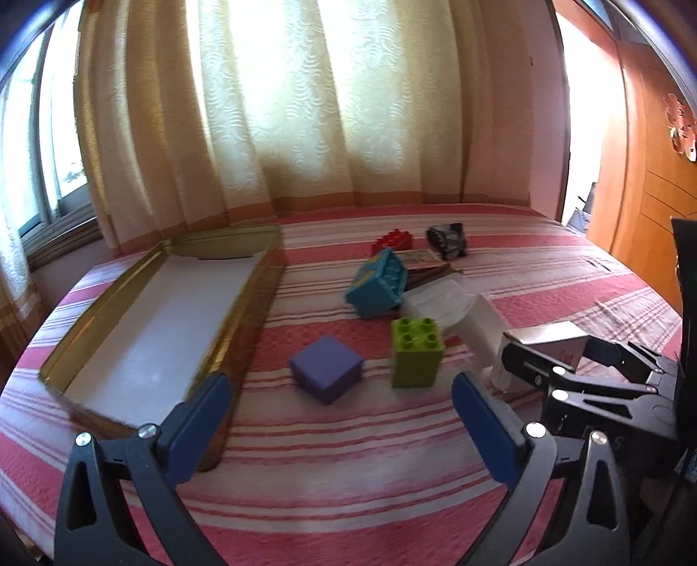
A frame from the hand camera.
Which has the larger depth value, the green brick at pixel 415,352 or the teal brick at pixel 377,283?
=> The teal brick
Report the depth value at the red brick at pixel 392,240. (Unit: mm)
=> Approx. 344mm
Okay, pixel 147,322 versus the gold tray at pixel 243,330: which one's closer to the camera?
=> The gold tray at pixel 243,330
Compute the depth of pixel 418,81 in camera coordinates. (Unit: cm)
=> Approx. 40.2cm
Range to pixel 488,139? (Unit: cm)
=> Approx. 46.1cm
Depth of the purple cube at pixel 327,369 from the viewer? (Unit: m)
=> Approx. 0.173m
